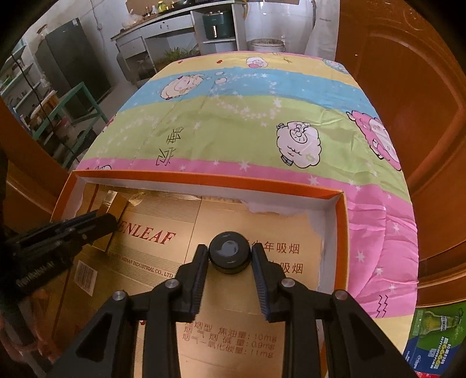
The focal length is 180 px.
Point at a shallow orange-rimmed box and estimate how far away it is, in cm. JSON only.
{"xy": [324, 205], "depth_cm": 12.1}
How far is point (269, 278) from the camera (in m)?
0.081
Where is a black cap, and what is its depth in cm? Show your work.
Pixel: (229, 249)
Opposite edges: (229, 231), (229, 273)
Apparent span = 273 - 231 = 42 px
Physical span ≈ 3.0 cm
Distance = focal length · physical span / apparent span = 180 · 3.0 / 42 = 12.9 cm
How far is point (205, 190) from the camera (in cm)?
14.4
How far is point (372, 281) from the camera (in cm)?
10.2
